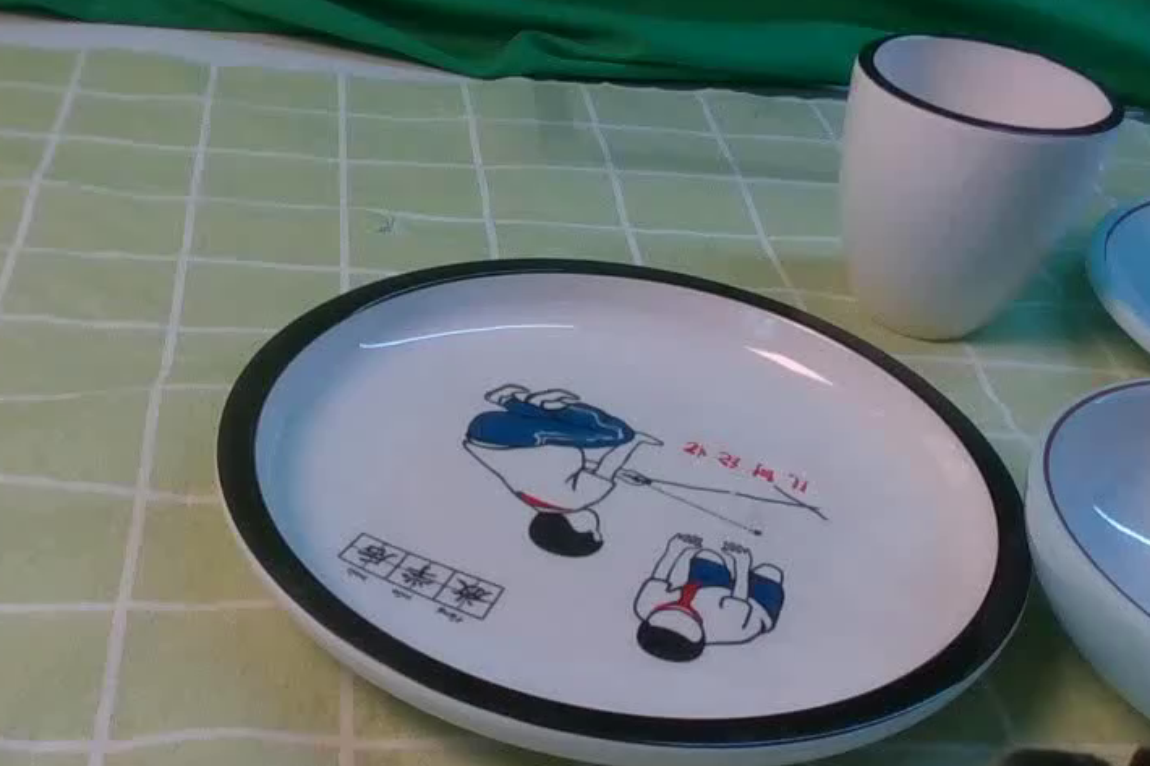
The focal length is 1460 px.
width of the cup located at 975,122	3 in
